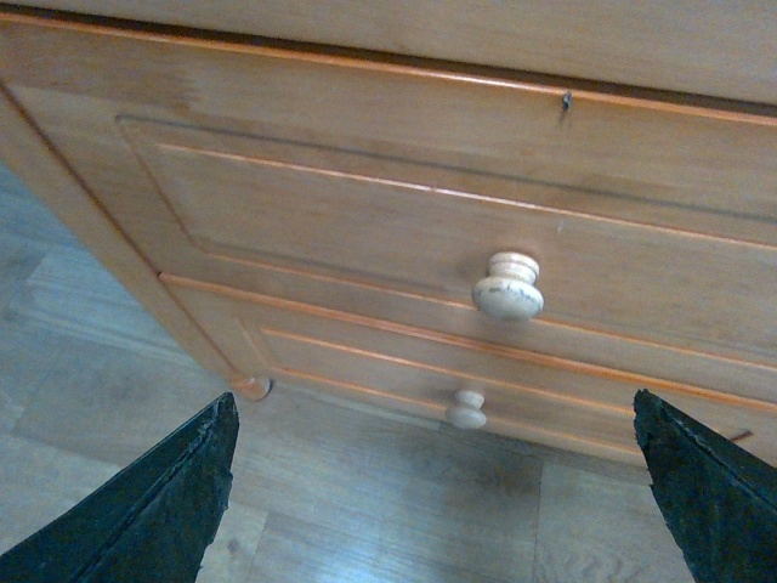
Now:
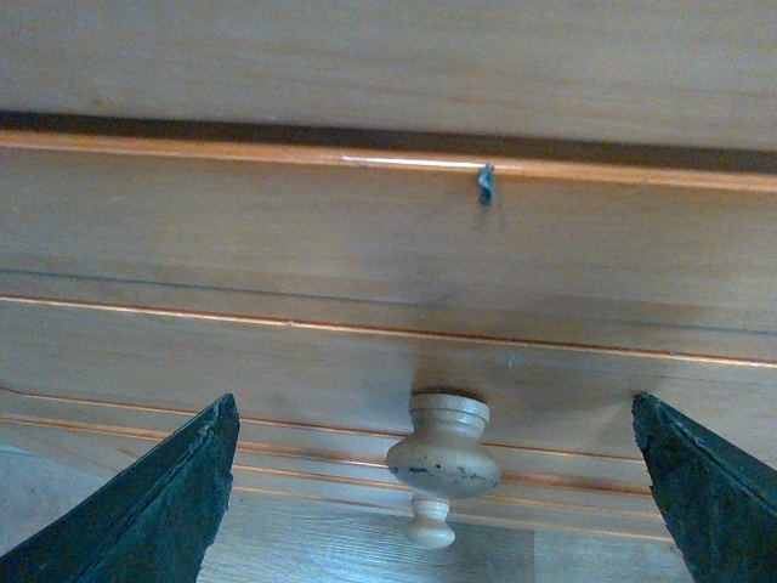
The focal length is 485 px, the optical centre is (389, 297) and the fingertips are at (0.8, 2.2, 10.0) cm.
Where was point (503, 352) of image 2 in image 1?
[556, 219]
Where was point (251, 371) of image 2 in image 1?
[391, 229]
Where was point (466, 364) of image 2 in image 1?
[531, 229]
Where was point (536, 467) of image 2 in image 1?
[561, 344]
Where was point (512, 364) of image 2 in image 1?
[560, 230]
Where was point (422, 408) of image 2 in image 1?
[497, 261]
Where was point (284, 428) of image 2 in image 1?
[386, 291]
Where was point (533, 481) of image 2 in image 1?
[557, 364]
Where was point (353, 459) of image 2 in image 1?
[425, 333]
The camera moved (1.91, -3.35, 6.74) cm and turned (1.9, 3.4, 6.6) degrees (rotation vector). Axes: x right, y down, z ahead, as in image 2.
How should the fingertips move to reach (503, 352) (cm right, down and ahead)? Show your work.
In image 1: (556, 219)
Lens distortion: small
Without the rotation = (556, 219) rotated by (-1.9, -3.4, -6.6) degrees = (515, 220)
Parallax in y = 220 - 352 = -132 px
Pixels from centre = 220 - 297 = -77 px
Depth = (focal length * move down - pixels from centre * move ahead) / parallax = (485 * (-3.35) - (-77) * 6.74) / (-132) = (-1624.75 - (-518.98)) / (-132) = -1105.77 / (-132) = 8.4 cm
Right of the camera = (x - centre x) * depth / focal length = (503 - 389) * 8.4 / 485 = 2.0 cm
Down from the camera = (y - centre y) * depth / focal length = (352 - 297) * 8.4 / 485 = 1.0 cm
Offset = (right, down, depth) - fingertips = (2.0, 1.0, 8.4) - (0.8, 2.2, 10.0) = (1.2, -1.2, -1.6) cm
Would the fingertips close on that exact spot? no
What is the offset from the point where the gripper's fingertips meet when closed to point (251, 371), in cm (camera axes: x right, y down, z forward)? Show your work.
In image 1: (391, 229)
Lens distortion: small
Without the rotation = (391, 229) rotated by (-1.9, -3.4, -6.6) degrees = (355, 247)
Parallax in y = 247 - 371 = -124 px
Pixels from centre = 247 - 297 = -50 px
Depth = (focal length * move down - pixels from centre * move ahead) / parallax = (485 * (-3.35) - (-50) * 6.74) / (-124) = (-1624.75 - (-337)) / (-124) = -1287.75 / (-124) = 10.4 cm
Right of the camera = (x - centre x) * depth / focal length = (251 - 389) * 10.4 / 485 = -3.0 cm
Down from the camera = (y - centre y) * depth / focal length = (371 - 297) * 10.4 / 485 = 1.6 cm
Offset = (right, down, depth) - fingertips = (-3.0, 1.6, 10.4) - (0.8, 2.2, 10.0) = (-3.8, -0.6, 0.4) cm
Would the fingertips close on that exact spot? maybe
